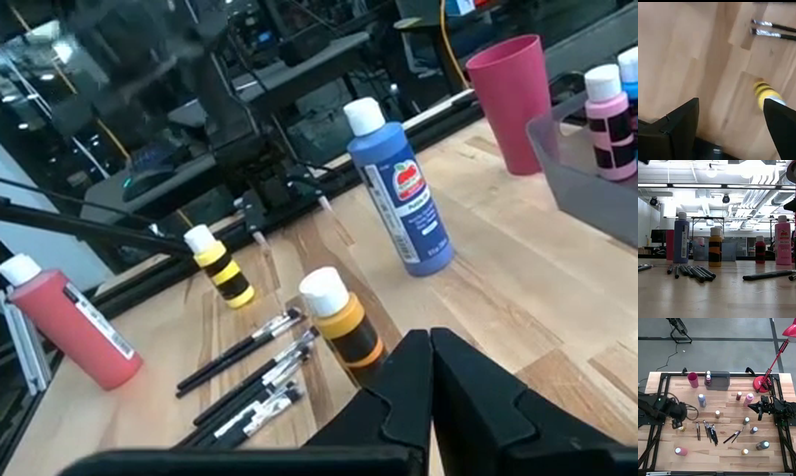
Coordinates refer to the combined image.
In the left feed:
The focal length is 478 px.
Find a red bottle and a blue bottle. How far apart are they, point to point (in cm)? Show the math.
Red bottle: pixel (70, 323), depth ~ 47.4 cm
Blue bottle: pixel (400, 186), depth ~ 40.1 cm
Difference in the image plane ~ 35.3 cm
Depth difference = 47.4 - 40.1 = 7.3 cm
Total distance = sqrt(difference in the image plane**2 + depth difference**2) = sqrt(35.3**2 + 7.3**2) = 36.0 cm
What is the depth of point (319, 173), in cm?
77.2
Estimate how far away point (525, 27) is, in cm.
313.0
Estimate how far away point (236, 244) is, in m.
0.71
